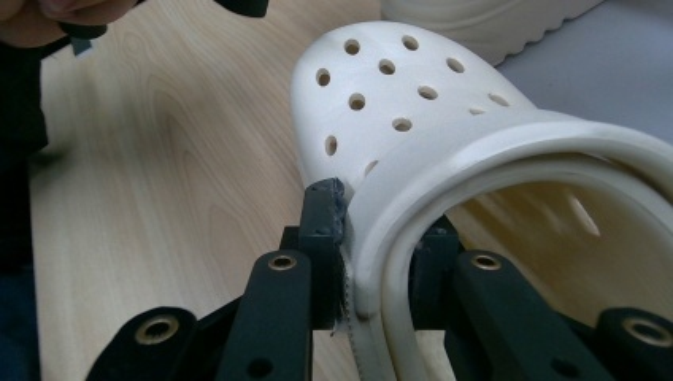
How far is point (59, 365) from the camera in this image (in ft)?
0.64

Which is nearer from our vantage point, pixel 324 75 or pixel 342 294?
pixel 342 294

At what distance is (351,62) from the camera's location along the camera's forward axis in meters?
0.13

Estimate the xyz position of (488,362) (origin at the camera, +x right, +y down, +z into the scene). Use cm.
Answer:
(2.5, 2.9, 5.7)

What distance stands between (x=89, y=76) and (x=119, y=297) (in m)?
0.26

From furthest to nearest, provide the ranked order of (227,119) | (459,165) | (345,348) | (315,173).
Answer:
(227,119), (345,348), (315,173), (459,165)

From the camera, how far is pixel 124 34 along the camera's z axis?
37.3 centimetres

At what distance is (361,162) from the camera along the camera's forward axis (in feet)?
0.31

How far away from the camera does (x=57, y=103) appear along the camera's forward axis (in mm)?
335

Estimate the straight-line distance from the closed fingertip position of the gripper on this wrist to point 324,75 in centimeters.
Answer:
5.9

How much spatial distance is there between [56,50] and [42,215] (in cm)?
24.2

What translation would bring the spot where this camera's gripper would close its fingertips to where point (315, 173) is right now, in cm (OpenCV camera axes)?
(-1.6, -1.2, 0.0)

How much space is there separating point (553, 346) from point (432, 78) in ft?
0.28

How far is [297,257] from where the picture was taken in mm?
71

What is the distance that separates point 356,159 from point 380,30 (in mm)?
74

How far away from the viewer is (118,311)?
0.20 meters

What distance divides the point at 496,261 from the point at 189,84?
0.977ft

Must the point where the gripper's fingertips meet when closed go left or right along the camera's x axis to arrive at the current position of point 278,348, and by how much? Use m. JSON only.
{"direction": "left", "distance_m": 0.017}

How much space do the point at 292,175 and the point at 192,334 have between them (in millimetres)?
172

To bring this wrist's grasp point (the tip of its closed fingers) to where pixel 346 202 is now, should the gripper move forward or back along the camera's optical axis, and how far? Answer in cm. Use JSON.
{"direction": "back", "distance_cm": 2.3}

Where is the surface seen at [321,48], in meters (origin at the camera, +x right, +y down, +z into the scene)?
(-0.006, -0.059, 0.144)

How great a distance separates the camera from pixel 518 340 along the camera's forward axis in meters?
0.05

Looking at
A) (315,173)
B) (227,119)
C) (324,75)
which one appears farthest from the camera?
(227,119)

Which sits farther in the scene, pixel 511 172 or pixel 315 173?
pixel 315 173

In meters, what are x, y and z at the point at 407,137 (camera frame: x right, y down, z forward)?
(0.019, -0.014, 0.092)

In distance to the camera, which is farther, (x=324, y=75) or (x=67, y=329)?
(x=67, y=329)

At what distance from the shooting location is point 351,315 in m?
0.08
